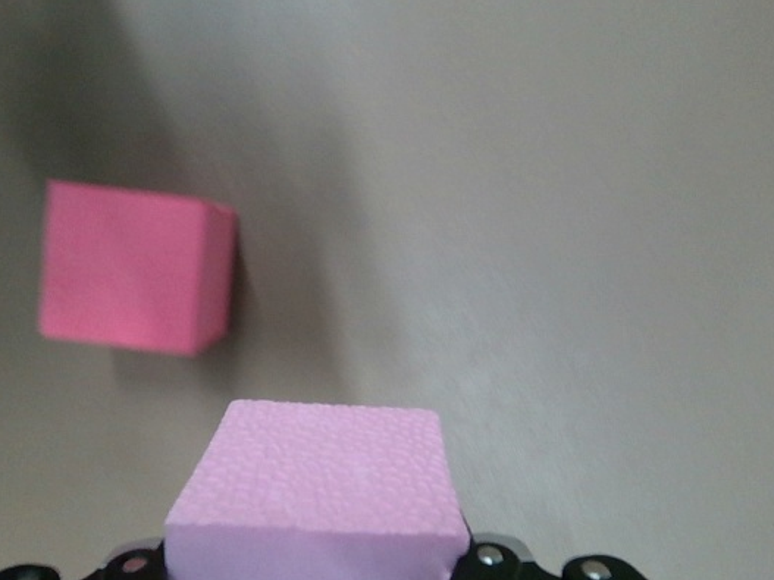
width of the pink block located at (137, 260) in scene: 7.5 centimeters
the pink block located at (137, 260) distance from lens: 21.5 centimeters
